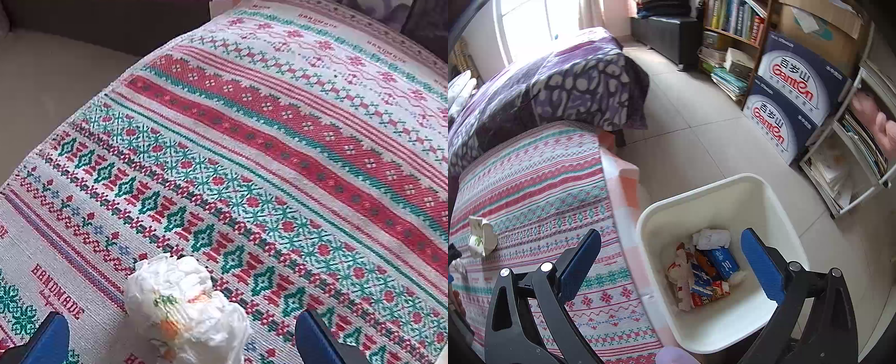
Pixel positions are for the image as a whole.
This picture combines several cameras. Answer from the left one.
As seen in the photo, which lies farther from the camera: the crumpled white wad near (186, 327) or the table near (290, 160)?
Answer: the table
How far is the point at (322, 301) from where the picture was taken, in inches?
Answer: 5.3in
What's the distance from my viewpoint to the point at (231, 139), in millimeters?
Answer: 183mm
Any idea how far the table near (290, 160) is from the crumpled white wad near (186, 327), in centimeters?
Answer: 11.1cm
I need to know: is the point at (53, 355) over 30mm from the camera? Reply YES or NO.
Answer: YES
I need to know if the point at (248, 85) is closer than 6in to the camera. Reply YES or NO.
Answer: NO
